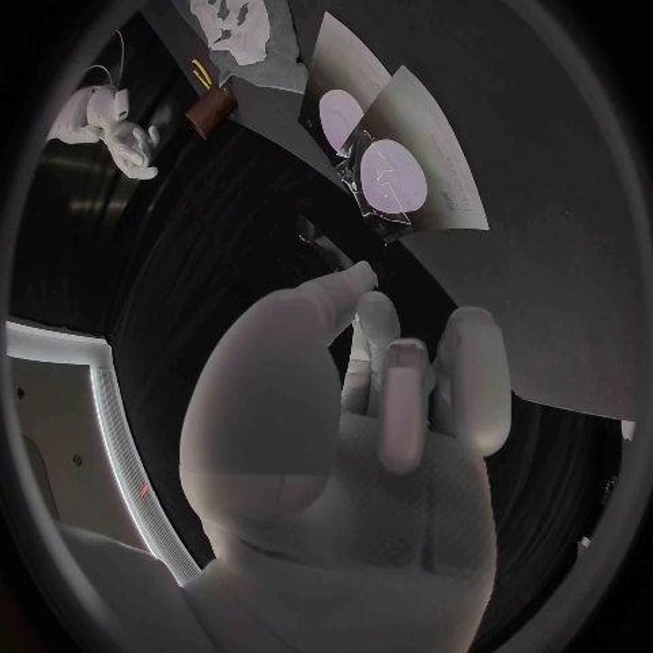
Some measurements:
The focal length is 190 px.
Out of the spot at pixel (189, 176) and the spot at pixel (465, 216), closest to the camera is the spot at pixel (465, 216).
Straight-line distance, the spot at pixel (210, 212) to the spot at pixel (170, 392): 75.6 centimetres.
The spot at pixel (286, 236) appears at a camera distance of 67.3 centimetres.
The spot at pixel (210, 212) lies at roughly 74.6 centimetres from the camera.
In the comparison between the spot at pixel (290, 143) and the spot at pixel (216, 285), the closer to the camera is the spot at pixel (290, 143).
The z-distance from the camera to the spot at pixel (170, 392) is 71.1 centimetres.
